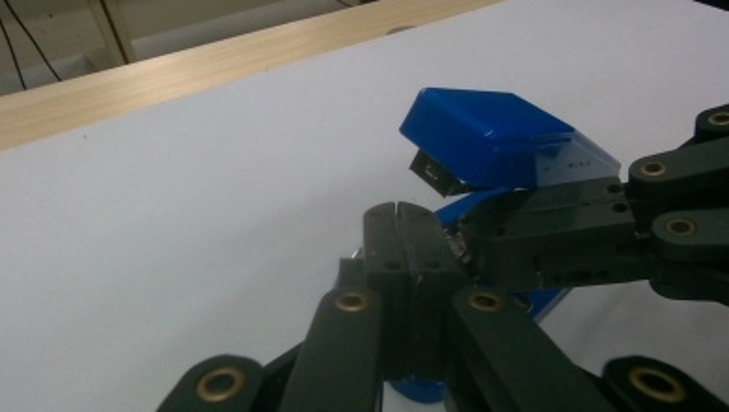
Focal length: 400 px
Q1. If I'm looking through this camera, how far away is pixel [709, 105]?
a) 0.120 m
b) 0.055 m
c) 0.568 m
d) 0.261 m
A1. d

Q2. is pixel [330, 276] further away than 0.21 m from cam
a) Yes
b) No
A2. b

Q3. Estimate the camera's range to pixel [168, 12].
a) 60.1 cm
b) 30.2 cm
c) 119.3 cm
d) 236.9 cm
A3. c

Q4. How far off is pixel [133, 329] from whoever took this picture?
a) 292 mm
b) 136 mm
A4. b

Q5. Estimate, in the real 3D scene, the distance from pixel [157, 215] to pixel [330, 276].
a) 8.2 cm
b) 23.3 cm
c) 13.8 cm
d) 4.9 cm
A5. a

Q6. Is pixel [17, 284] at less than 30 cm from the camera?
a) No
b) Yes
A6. b

